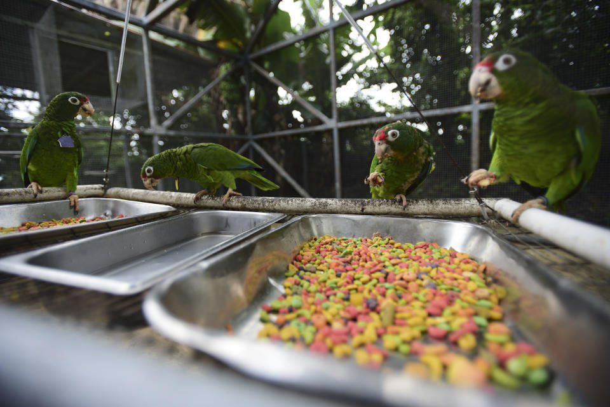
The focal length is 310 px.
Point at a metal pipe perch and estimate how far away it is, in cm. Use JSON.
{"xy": [305, 204], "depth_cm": 65.0}
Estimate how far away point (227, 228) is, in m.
0.684
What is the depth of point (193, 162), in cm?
81.9
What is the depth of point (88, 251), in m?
0.444
